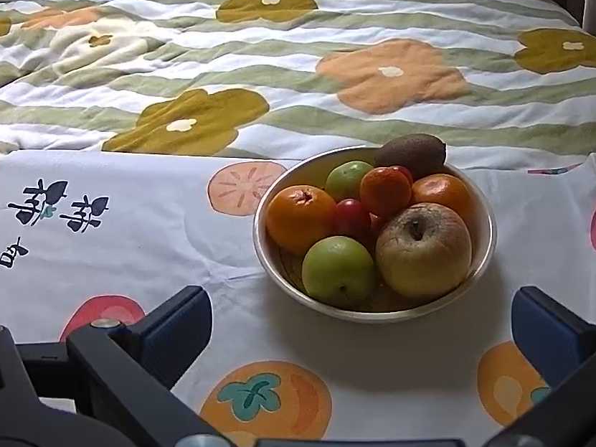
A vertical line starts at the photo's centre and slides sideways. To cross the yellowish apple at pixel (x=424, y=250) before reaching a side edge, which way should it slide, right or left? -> right
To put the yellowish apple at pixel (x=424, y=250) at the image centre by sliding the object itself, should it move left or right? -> left
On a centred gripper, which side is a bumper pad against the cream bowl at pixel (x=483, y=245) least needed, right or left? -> left
